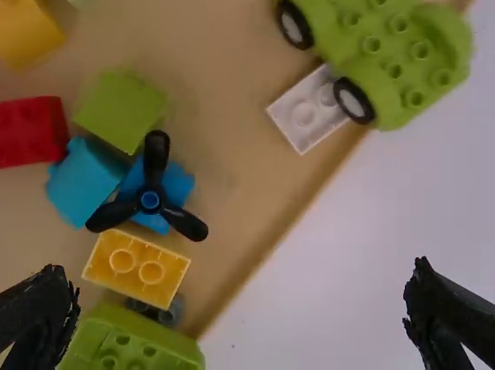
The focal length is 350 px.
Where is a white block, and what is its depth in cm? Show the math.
Position in the image: (306, 111)
Edge pixels: (281, 132), (332, 94)
Size in pixels = sqrt((332 - 281)**2 + (132 - 94)**2) = 64 px
Real size ~ 3.5 cm
Depth = focal length * real size / size in pixels = 350 * 3.5 / 64 = 19.1 cm
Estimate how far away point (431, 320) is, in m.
0.083
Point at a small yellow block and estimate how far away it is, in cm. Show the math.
Position in the image: (137, 267)
Edge pixels: (93, 250), (179, 286)
Size in pixels = sqrt((179 - 93)**2 + (286 - 250)**2) = 93 px
Real size ~ 4.8 cm
Depth = focal length * real size / size in pixels = 350 * 4.8 / 93 = 18.1 cm
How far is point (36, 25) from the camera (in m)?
0.162
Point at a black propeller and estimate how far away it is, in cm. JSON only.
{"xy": [149, 201], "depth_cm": 16.8}
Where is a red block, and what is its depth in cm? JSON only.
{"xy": [6, 136], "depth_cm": 16.5}
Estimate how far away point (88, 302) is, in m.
0.204
